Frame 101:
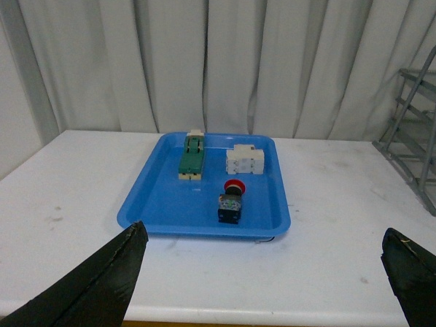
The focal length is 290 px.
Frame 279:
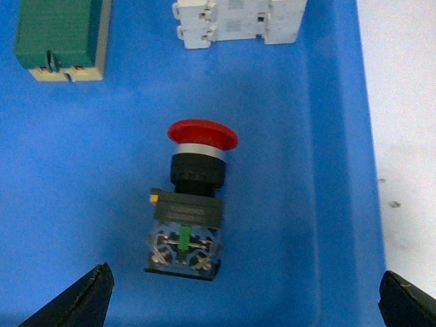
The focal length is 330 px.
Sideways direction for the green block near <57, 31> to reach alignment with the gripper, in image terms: right.
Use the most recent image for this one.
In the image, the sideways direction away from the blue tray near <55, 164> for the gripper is right.
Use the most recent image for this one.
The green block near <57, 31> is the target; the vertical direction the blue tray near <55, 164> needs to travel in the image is up.
